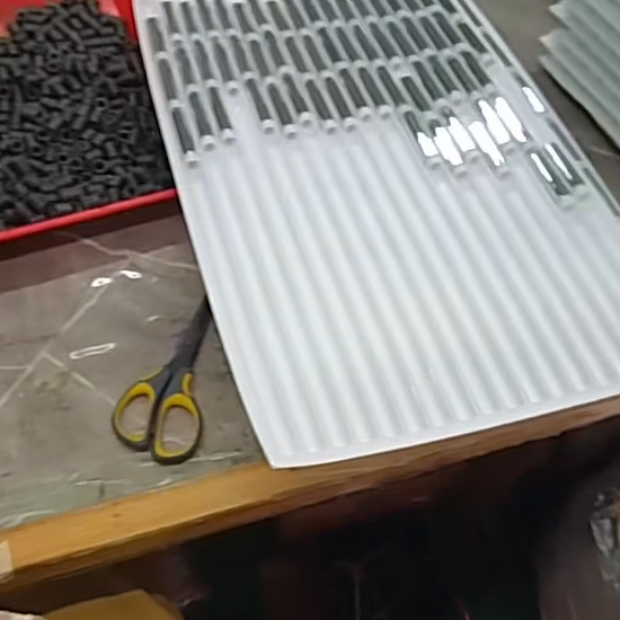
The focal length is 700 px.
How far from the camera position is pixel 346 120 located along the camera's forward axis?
601 mm

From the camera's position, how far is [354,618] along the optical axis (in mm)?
1056

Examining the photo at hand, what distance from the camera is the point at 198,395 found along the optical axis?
0.518 metres

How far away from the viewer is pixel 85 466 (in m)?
0.479

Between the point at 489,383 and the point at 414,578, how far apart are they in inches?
26.62

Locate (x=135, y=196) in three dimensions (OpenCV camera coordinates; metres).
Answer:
(-0.150, -0.095, 0.594)

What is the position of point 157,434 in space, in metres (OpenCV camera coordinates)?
(-0.109, 0.089, 0.487)

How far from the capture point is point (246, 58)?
0.637 metres

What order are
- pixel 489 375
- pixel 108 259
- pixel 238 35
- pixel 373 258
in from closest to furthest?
pixel 489 375 → pixel 373 258 → pixel 108 259 → pixel 238 35

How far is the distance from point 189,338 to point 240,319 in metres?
0.099

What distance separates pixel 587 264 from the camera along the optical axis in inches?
21.05

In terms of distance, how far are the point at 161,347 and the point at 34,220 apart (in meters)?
0.156

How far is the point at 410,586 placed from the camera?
1037 millimetres

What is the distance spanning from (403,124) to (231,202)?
0.172m

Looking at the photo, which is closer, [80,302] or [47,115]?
[80,302]

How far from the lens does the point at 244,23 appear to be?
667 mm

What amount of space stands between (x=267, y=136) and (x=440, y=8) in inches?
10.13

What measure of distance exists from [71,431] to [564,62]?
62.2 centimetres

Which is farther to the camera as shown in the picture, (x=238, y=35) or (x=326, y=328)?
(x=238, y=35)

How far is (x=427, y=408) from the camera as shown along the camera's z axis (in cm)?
44.6

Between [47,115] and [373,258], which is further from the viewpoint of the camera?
[47,115]

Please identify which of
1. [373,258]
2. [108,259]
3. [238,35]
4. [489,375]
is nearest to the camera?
[489,375]

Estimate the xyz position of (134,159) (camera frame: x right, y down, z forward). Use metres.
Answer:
(-0.158, -0.133, 0.624)
